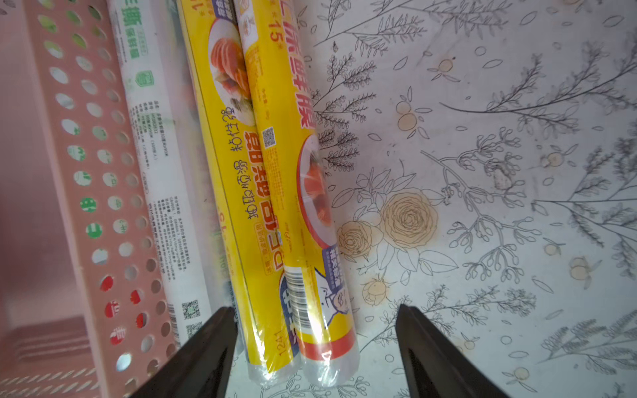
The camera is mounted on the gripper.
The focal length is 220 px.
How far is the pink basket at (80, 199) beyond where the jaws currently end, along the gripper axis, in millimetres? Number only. 48
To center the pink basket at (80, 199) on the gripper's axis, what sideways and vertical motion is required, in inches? left 5.2, then up 1.2
